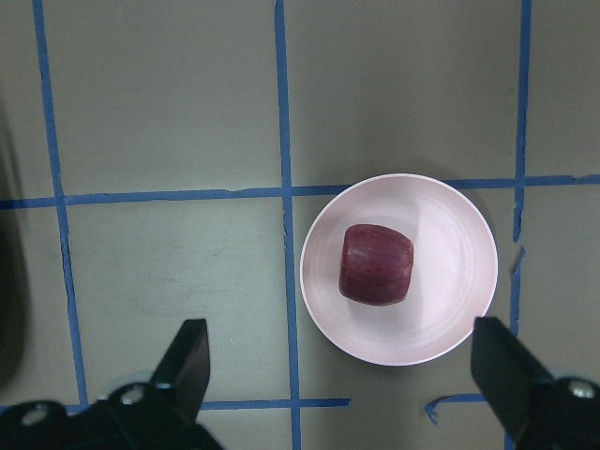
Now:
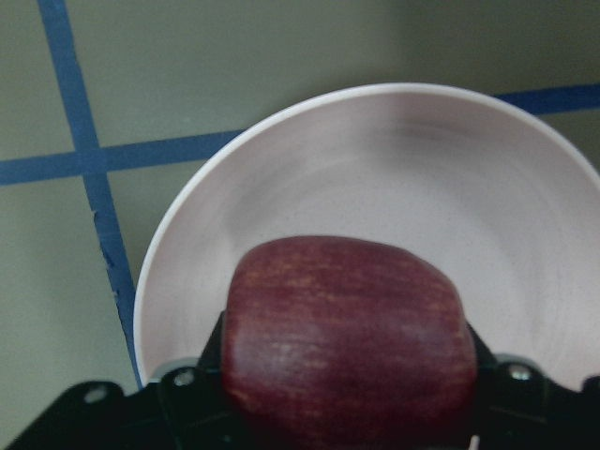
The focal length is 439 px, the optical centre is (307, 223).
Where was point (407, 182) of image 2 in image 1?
[410, 210]
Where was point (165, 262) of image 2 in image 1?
[315, 231]
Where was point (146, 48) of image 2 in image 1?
[316, 152]
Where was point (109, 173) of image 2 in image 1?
[292, 197]
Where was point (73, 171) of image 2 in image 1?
[279, 194]
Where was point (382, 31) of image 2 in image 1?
[403, 153]
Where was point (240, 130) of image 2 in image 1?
[346, 185]
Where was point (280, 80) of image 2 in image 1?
[364, 167]
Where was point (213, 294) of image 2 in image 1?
[327, 249]
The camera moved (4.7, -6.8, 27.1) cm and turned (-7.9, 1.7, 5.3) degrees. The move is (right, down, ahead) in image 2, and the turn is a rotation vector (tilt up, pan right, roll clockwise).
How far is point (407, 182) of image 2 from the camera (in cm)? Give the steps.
Match in image 1: (410, 210)
Lens distortion: small
Corrected for the turn = (410, 210) rotated by (7.9, -1.7, -5.3) degrees = (393, 140)
Shift in y = 140 − 182 = -42 px
Pixels from centre = 140 − 223 = -83 px
Depth = (focal length × move down − pixels from centre × move ahead) / shift = (439 × (-6.8) − (-83) × 27.1) / (-42) = (-2985.2 − (-2249.3)) / (-42) = -735.9 / (-42) = 17.5 cm
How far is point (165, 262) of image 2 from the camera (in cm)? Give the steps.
Match in image 1: (315, 231)
Lens distortion: small
Corrected for the turn = (315, 231) rotated by (7.9, -1.7, -5.3) degrees = (300, 170)
Shift in x = 300 − 165 = 135 px
Pixels from centre = 300 − 307 = -7 px
Depth = (focal length × move right − pixels from centre × move ahead) / shift = (439 × 4.7 − (-7) × 27.1) / 135 = (2063.3 − (-189.7)) / 135 = 2253 / 135 = 16.7 cm
